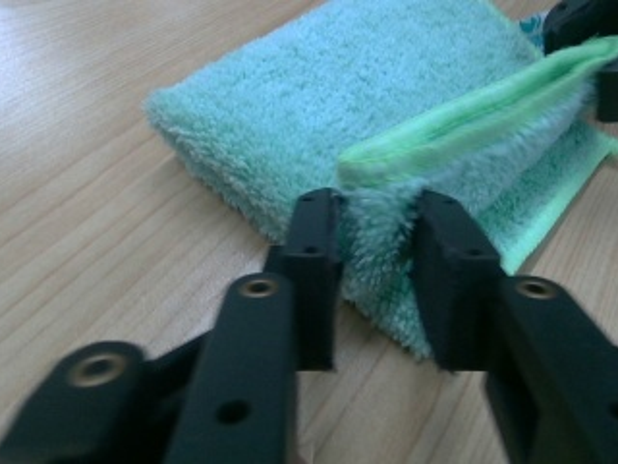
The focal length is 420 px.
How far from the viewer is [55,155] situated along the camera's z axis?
0.15 meters

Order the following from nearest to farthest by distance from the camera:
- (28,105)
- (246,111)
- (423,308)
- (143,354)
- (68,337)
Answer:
1. (143,354)
2. (423,308)
3. (68,337)
4. (246,111)
5. (28,105)

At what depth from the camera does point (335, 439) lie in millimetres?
105

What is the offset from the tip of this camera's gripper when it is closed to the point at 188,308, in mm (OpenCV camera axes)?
(-55, 20, 14)

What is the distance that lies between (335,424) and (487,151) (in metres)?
0.08

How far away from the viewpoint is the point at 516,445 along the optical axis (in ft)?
0.21

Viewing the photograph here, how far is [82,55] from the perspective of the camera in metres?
0.19

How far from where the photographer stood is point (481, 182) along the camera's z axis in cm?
11.1

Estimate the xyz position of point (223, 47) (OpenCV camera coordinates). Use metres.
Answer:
(-0.038, -0.083, 0.192)

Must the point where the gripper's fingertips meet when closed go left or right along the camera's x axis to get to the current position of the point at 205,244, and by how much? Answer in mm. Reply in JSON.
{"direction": "left", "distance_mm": 52}

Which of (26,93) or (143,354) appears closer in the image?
(143,354)

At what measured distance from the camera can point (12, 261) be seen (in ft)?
0.43

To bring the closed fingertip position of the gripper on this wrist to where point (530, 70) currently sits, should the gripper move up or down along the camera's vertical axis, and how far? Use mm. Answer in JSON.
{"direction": "up", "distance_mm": 48}

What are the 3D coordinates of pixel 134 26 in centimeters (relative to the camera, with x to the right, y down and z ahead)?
(-8.0, -9.5, 20.0)

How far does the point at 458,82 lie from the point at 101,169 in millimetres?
138

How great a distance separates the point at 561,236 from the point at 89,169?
16.5 cm

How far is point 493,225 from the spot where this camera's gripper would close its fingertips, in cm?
4.0

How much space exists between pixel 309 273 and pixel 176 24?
0.17 m

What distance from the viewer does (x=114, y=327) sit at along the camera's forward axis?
121 mm

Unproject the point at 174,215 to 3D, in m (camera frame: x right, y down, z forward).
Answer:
(-0.044, -0.005, 0.142)

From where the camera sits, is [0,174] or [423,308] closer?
[423,308]

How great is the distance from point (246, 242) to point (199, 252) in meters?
0.01

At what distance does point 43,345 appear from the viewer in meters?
0.12

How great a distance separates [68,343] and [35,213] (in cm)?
4.8

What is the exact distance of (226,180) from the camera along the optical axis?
0.13 metres

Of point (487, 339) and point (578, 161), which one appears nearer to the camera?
point (487, 339)

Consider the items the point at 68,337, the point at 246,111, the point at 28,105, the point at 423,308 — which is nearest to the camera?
the point at 423,308
